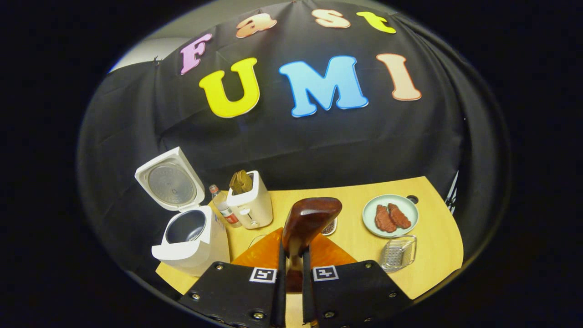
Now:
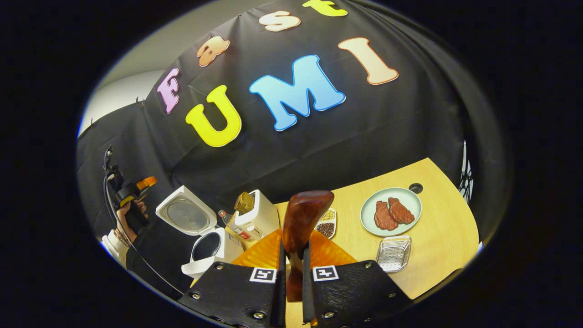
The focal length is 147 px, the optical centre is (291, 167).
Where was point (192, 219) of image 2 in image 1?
[176, 190]
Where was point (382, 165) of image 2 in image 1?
[381, 173]
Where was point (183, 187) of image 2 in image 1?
[178, 150]
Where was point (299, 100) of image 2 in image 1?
[324, 93]
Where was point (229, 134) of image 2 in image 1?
[241, 107]
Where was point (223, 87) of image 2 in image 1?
[253, 60]
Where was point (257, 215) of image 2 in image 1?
[255, 199]
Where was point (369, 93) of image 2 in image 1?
[390, 105]
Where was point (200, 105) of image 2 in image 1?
[221, 72]
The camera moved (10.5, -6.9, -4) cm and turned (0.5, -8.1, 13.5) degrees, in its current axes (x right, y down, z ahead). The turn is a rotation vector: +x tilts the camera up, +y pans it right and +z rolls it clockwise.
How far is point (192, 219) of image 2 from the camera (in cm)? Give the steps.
In image 1: (176, 190)
Lens distortion: too large to triangulate
Estimated depth ≈ 48.1 cm
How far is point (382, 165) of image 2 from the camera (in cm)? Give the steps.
In image 1: (381, 173)
Lens distortion: too large to triangulate
Estimated depth ≈ 66.2 cm
